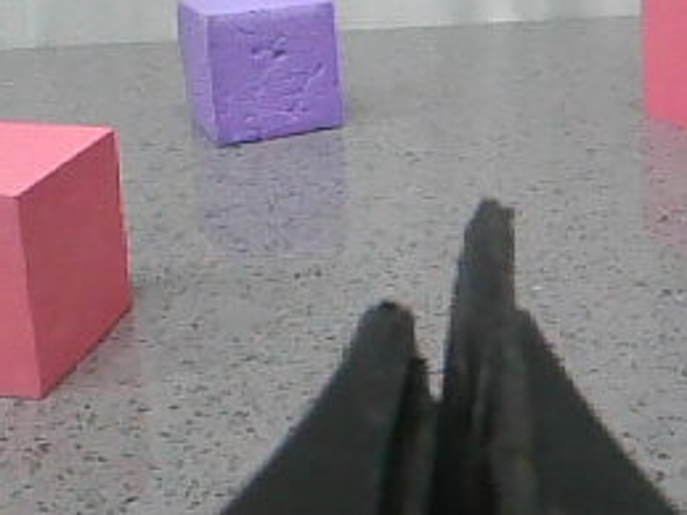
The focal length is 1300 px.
Prompt: In three-dimensional space, how far apart are the point at (78,388) and the point at (407,505)? Tell me briefly.
Response: approx 29.8 centimetres

Prompt: Where along the depth axis is the point at (306,25), counting from the camera? Answer in a sentence.
Response: Its depth is about 57.8 centimetres.

Prompt: From where this photo was taken, how far away is the point at (407,505)? Tell me briefly.
Response: 9.9 centimetres or so.

Prompt: What's the distance from my viewpoint to the point at (457,487)? Answer in a sentence.
Response: I'd estimate 10.7 centimetres.

Prompt: Check whether the point at (444,314) lies at a greater depth than the point at (3,481). (yes/no)
Response: Yes.

Prompt: Quick one: depth of the point at (78,388)? Tell me briefly.
Response: 38.5 centimetres or so.

Prompt: Roughly how far is the point at (457,487) from the point at (3,481) in the actual scene? Answer in a sentence.
Response: My estimate is 25.7 centimetres.

Prompt: From this vantage point, how far off is the point at (102,226)? Answer in a sentence.
Response: Its depth is about 40.6 centimetres.

